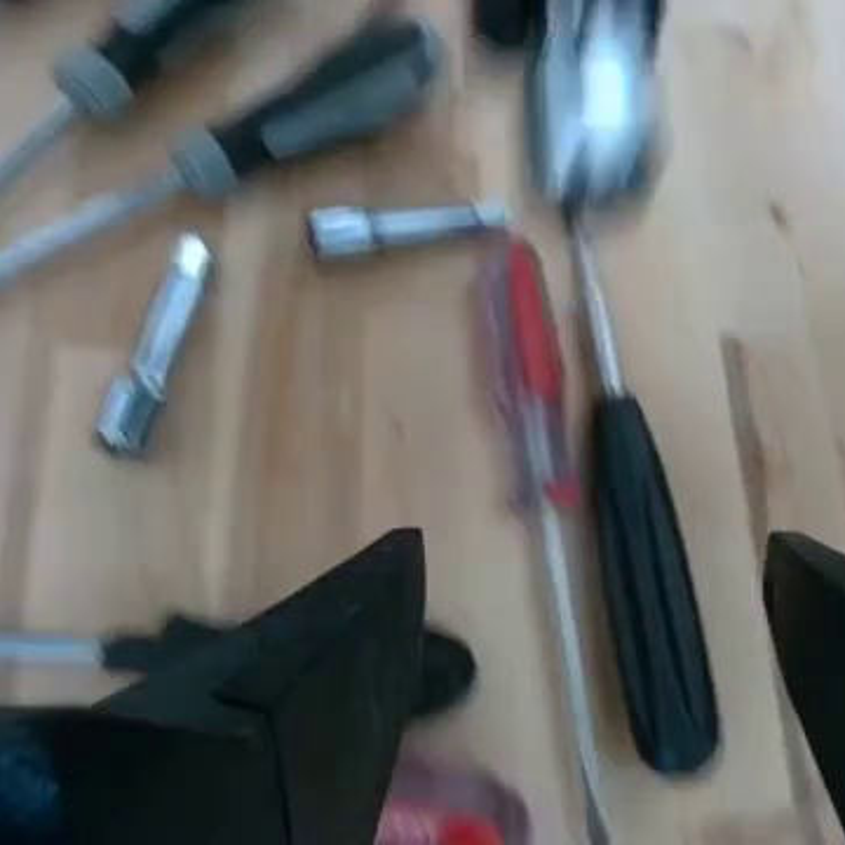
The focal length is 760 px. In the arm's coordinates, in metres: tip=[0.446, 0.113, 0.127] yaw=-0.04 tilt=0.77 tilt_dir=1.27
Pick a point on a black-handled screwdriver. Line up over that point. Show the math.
Black-handled screwdriver: at (364, 85)
Spot straight below the gripper: (468, 638)
Offset right in the picture ≈ -0.043 m
Offset up in the picture ≈ 0.174 m
Picture right, in the arm's axes = (cos(yaw), sin(yaw)) = (cos(-0.04), sin(-0.04)) = (0.999, -0.040)
Picture up, in the arm's axes = (-sin(yaw), cos(yaw)) = (0.040, 0.999)
Move = offset right × picture right + offset up × picture up = -0.043 × (0.999, -0.040) + 0.174 × (0.040, 0.999) = (-0.036, 0.176) m
Goal = tip + move = (0.446, 0.113) + (-0.036, 0.176) = (0.410, 0.289) m
Distance to move = √((-0.036)² + 0.176²) = 0.180 m
Lined up to begin with (within 0.02 m)? 0.180 ≥ 0.02, so no
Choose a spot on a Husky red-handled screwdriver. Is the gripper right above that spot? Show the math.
Husky red-handled screwdriver: at (519, 336)
Spot straight below the gripper: (468, 638)
Offset right in the picture ≈ 0.012 m
Offset up in the picture ≈ 0.092 m
Picture right, in the arm's axes = (cos(yaw), sin(yaw)) = (cos(-0.04), sin(-0.04)) = (0.999, -0.040)
Picture up, in the arm's axes = (-sin(yaw), cos(yaw)) = (0.040, 0.999)
Move = offset right × picture right + offset up × picture up = 0.012 × (0.999, -0.040) + 0.092 × (0.040, 0.999) = (0.016, 0.091) m
Goal = tip + move = (0.446, 0.113) + (0.016, 0.091) = (0.462, 0.204) m
Distance to move = √(0.016² + 0.091²) = 0.092 m
Lined up (within 0.02 m)? 0.092 ≥ 0.02, so no
